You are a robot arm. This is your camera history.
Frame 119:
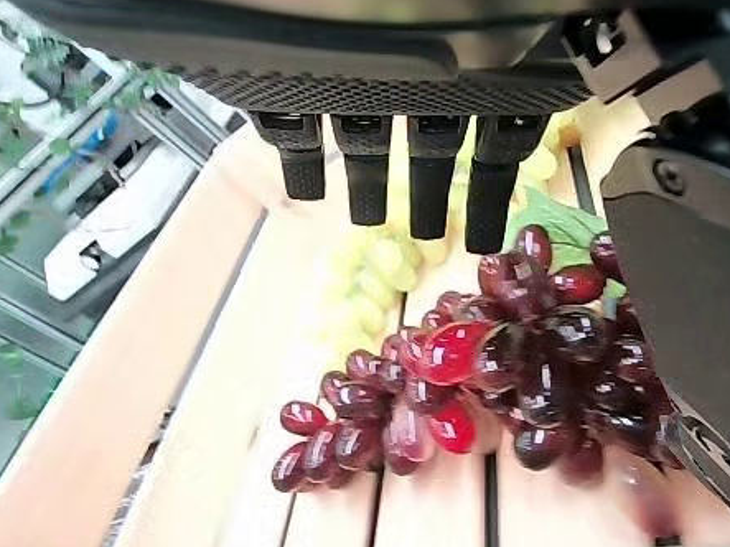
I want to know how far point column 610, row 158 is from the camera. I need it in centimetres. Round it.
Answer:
28
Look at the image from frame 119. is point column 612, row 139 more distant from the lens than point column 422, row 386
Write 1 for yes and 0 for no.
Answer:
1
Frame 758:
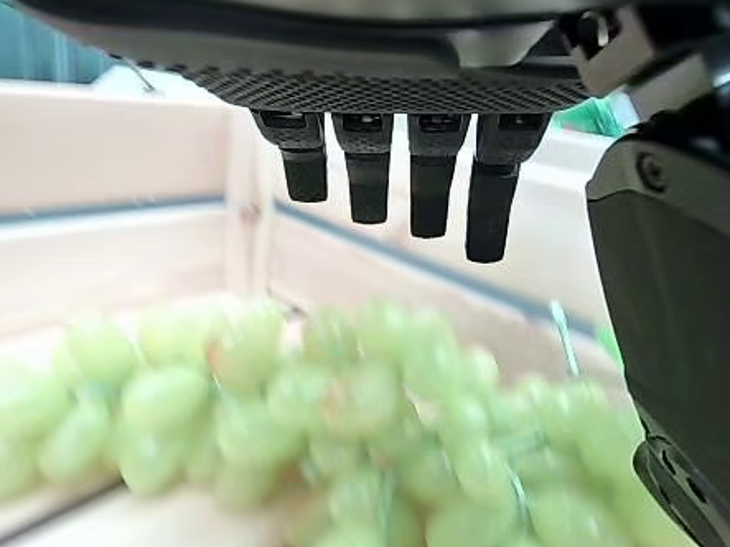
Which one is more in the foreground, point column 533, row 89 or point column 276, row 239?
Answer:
point column 533, row 89
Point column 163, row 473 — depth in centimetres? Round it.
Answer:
19
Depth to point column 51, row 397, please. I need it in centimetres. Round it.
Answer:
20
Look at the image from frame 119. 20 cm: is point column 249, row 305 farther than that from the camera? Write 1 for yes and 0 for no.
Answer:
1
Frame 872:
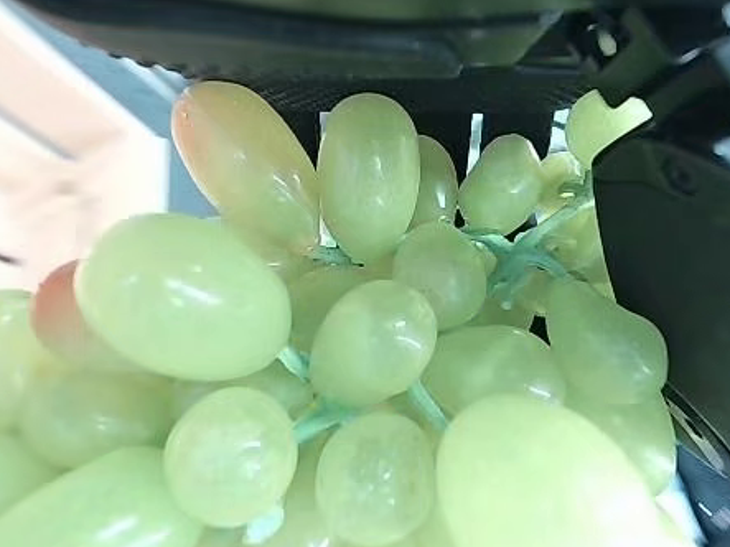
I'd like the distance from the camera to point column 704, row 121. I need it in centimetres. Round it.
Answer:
5
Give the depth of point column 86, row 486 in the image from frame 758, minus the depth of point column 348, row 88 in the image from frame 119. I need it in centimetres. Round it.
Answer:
10
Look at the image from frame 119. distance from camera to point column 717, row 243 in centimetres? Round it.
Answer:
6
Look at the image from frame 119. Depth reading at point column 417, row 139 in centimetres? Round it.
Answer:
14
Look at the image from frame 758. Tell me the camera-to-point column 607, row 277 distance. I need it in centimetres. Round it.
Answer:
8
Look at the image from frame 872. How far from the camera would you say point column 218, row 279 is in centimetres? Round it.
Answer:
7
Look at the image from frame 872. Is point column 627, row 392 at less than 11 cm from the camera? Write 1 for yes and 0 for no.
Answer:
1
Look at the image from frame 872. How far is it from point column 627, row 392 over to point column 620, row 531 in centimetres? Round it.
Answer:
2
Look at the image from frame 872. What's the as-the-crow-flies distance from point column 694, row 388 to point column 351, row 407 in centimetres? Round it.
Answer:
5
